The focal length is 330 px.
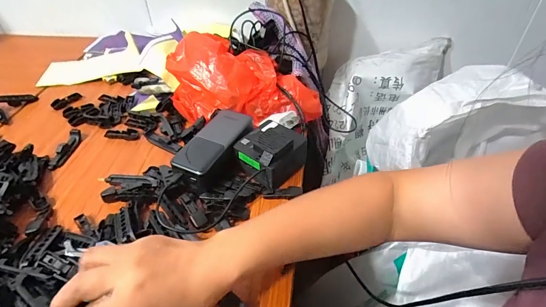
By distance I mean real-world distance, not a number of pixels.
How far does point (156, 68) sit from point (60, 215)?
26.3cm

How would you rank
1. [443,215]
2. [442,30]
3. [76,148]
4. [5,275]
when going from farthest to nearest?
[442,30] → [76,148] → [5,275] → [443,215]

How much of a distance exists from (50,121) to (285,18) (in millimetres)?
443

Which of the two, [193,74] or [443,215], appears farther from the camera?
[193,74]

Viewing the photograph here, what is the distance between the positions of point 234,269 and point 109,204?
0.768 ft

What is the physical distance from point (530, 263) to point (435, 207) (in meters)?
0.073

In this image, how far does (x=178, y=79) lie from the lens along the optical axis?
0.532 meters

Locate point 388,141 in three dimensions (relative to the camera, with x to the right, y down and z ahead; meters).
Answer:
(0.184, -0.019, 0.517)

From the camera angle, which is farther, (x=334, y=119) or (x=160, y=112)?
(x=334, y=119)

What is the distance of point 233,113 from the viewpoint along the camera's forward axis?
0.475 m

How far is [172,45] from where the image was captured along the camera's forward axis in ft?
1.887

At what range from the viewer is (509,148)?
24.58 inches

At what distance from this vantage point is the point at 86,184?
1.469 ft

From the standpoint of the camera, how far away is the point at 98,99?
1.921 ft

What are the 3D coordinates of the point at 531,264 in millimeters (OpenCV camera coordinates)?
(183, 78, 231)

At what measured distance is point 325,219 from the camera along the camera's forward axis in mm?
300

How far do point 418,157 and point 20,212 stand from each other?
20.59 inches

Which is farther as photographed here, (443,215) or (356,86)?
(356,86)

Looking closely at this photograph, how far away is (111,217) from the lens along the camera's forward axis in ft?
1.256

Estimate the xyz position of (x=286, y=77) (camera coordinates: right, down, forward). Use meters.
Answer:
(0.022, -0.124, 0.533)

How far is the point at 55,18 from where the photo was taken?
2.827 feet

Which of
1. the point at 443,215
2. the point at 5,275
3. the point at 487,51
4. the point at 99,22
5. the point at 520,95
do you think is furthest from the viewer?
the point at 99,22

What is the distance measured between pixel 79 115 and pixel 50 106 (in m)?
0.080
